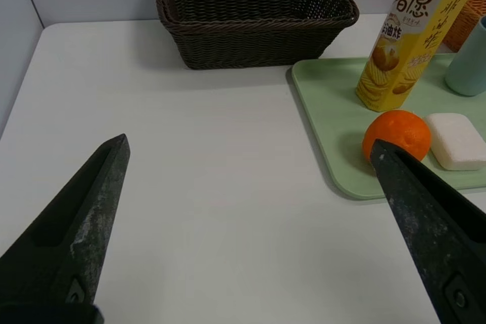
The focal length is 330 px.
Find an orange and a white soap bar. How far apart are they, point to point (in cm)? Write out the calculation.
Orange: at (398, 127), depth ≈ 37.0 cm
White soap bar: at (458, 145), depth ≈ 41.6 cm
Offset in the image plane ≈ 10.5 cm
Depth offset = 41.6 − 37.0 = 4.6 cm
Distance = √(offset in the image plane² + depth offset²) = √(10.5² + 4.6²) = 11.5 cm
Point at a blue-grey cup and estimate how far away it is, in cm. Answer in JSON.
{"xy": [470, 65], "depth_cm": 48.1}
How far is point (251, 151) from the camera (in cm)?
43.4
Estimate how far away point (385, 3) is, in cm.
66.1
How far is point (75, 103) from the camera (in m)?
0.477
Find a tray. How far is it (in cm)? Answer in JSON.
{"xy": [326, 77], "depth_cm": 53.1}
